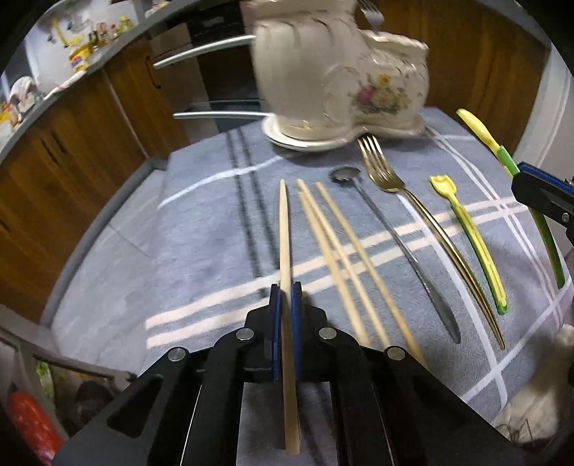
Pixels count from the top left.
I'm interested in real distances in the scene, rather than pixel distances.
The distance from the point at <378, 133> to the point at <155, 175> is 50.2in.
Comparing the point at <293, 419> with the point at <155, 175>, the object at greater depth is the point at <155, 175>.
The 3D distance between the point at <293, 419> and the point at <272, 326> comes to 2.3in.
